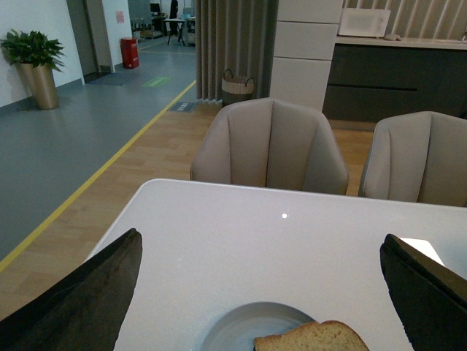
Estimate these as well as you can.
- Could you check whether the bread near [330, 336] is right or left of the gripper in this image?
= right
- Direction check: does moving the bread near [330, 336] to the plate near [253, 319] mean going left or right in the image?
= left
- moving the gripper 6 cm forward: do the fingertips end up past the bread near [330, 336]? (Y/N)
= N.
